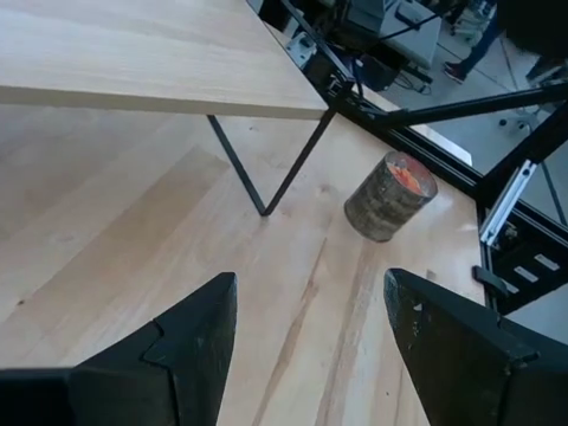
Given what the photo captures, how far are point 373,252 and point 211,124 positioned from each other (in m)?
0.262

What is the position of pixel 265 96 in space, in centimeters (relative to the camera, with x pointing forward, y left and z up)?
(30.3, 1.5, 9.2)

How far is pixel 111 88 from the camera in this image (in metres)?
0.229

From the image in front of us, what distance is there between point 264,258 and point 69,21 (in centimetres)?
25.6

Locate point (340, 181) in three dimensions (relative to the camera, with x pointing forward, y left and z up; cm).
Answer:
(54.2, -7.8, 4.4)

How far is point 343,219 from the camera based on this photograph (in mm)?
491

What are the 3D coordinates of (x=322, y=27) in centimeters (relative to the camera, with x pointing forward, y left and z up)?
(62.4, -6.2, 30.1)

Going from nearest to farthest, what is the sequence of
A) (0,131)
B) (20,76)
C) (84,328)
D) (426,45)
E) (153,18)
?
(20,76)
(84,328)
(153,18)
(0,131)
(426,45)

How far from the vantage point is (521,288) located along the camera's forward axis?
757 millimetres

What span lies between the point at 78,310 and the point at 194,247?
11.4 centimetres

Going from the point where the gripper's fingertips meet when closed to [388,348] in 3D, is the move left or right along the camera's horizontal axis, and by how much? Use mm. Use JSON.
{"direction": "right", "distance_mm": 98}

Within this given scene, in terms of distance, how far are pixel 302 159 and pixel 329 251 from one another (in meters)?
0.124

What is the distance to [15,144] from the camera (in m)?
0.346

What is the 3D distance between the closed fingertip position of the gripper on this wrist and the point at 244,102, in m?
0.206

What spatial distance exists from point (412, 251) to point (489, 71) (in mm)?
4919

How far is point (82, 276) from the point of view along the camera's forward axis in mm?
295

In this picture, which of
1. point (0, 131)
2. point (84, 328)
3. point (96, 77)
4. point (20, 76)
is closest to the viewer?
point (20, 76)

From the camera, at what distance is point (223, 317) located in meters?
0.086

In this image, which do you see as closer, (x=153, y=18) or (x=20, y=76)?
(x=20, y=76)

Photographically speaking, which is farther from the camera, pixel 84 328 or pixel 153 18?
pixel 153 18

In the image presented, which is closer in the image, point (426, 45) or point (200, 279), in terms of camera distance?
point (200, 279)

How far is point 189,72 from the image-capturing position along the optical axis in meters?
0.278

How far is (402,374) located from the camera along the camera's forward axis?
0.373 meters

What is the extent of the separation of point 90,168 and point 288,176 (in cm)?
19.4

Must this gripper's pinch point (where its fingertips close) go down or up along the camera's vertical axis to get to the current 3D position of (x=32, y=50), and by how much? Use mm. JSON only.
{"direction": "up", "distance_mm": 116}

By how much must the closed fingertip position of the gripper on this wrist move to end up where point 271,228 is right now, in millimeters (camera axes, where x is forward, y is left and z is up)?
(313, 21, 3)

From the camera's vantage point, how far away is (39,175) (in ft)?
1.103
